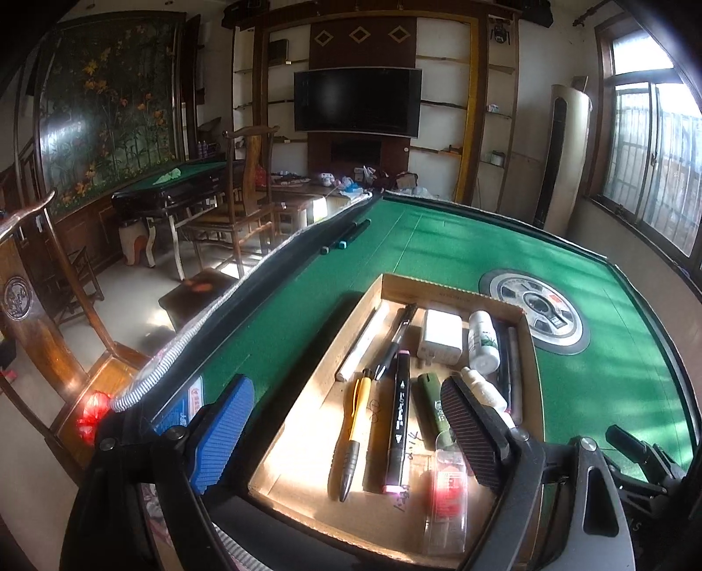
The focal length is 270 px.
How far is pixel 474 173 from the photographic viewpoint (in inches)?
79.78

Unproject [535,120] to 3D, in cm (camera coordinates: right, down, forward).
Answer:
(157.0, -152.1, 142.6)

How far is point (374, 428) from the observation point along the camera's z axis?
8.45 inches

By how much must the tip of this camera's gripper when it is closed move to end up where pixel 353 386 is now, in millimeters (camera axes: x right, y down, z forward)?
(6, 45, 122)

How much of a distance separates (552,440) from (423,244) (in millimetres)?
431

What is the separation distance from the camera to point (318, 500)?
162 mm

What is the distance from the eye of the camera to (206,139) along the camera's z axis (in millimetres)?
2680

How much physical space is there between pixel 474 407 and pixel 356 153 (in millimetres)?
2766

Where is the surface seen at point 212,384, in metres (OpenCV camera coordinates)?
(-0.139, 0.084, 0.246)

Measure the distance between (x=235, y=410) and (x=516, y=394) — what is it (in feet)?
0.86

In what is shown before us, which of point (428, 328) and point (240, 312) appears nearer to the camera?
point (428, 328)

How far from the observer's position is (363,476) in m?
0.18

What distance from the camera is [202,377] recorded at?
0.822ft

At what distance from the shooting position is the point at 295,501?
0.526 ft

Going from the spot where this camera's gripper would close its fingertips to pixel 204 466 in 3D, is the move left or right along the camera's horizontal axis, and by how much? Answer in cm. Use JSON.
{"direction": "left", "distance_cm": 4.1}

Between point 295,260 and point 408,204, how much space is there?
46.9 centimetres

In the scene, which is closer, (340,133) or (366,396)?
(366,396)

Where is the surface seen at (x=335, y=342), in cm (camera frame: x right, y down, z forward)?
(-1.1, 3.7, 25.5)

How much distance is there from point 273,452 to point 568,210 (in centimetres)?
246.4

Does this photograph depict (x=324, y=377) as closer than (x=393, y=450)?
No

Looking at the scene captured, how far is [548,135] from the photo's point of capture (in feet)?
4.71

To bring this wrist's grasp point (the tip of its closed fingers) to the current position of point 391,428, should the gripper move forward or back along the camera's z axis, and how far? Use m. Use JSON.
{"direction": "forward", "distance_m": 0.071}

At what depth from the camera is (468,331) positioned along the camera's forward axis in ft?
1.03

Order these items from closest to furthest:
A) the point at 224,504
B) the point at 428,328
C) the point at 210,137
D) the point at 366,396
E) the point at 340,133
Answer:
the point at 224,504 < the point at 366,396 < the point at 428,328 < the point at 340,133 < the point at 210,137

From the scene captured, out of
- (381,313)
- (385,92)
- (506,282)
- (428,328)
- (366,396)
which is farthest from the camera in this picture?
(385,92)

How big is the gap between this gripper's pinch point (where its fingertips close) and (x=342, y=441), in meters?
0.11

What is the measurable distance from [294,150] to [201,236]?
67.36 inches
